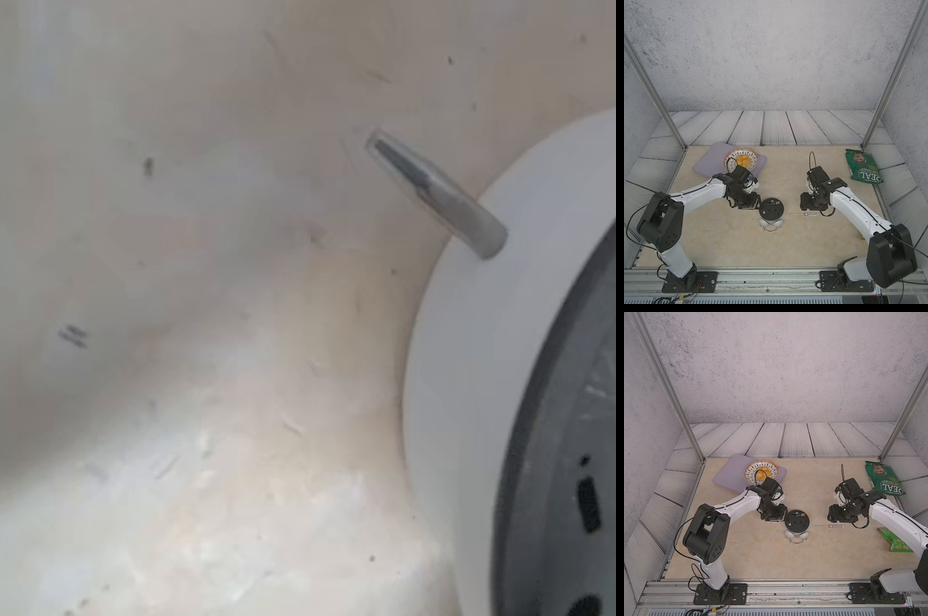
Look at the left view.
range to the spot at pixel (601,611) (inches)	3.7
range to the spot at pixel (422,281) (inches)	5.3
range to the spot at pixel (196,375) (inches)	5.1
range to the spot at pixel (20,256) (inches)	4.6
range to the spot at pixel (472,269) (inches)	4.9
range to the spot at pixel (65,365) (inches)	4.8
